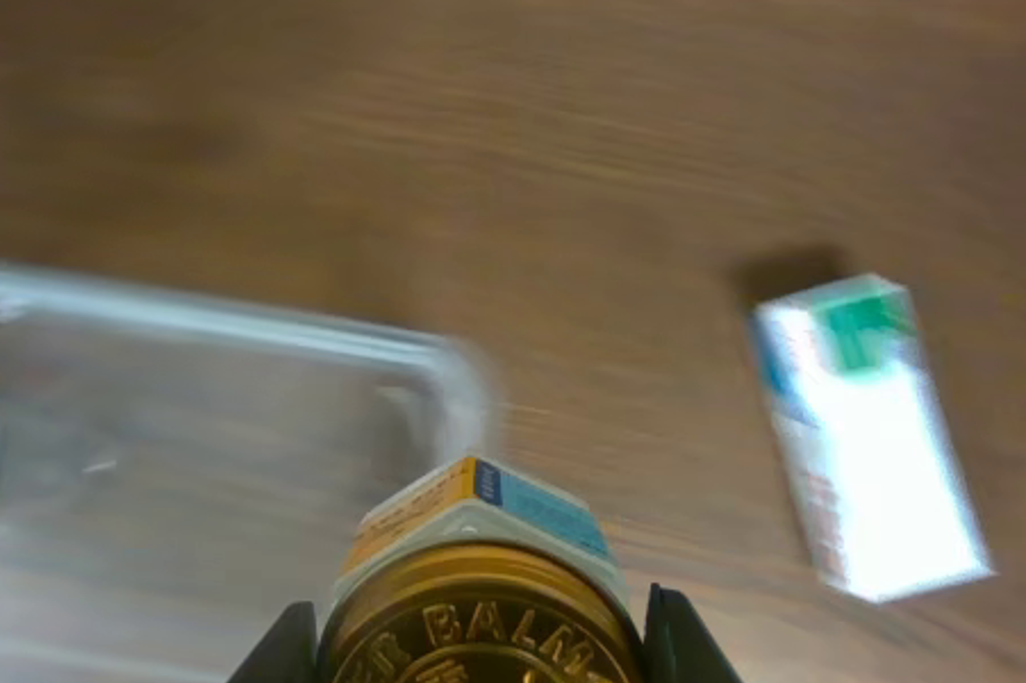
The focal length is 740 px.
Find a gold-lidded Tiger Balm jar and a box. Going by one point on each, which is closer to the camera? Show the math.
Gold-lidded Tiger Balm jar: pixel (481, 647), depth ≈ 7.4 cm
Box: pixel (876, 481), depth ≈ 28.9 cm
Comparison: 7.4 < 28.9
Closer: gold-lidded Tiger Balm jar
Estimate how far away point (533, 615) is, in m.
0.07
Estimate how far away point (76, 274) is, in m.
0.33
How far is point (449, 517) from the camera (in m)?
0.09
